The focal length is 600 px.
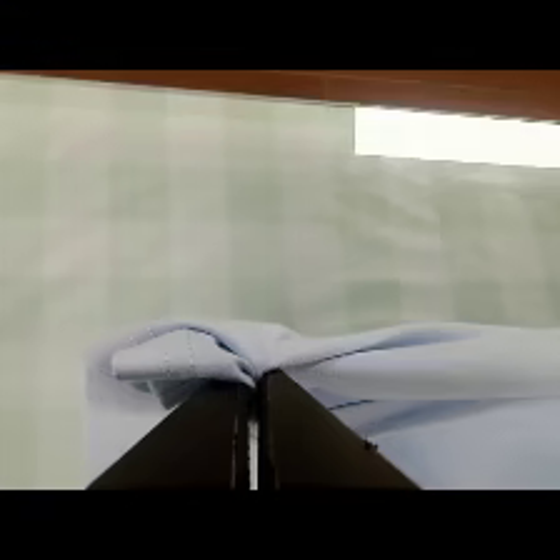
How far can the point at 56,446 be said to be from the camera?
336mm

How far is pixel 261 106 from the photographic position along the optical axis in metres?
0.438

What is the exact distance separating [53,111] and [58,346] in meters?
0.162

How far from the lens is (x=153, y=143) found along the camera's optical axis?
0.409 meters

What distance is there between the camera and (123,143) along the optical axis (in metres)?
0.404

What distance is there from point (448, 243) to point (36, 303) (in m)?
0.281

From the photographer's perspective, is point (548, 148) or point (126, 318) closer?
point (126, 318)

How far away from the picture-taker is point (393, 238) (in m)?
0.423

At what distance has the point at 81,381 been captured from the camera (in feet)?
1.142

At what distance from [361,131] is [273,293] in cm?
15.0

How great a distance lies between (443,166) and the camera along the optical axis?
0.452m

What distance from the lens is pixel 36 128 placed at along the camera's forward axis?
39.5cm

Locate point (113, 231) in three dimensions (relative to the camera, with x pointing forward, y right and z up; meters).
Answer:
(0.383, -0.094, 0.037)

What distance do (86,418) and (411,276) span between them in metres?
0.232

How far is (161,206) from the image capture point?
39.6 centimetres

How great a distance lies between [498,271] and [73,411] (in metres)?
0.303

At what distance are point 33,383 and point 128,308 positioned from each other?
69 millimetres

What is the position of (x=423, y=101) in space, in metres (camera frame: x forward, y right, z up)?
(0.468, 0.127, 0.147)

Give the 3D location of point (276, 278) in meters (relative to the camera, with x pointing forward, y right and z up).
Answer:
(0.395, 0.010, 0.007)
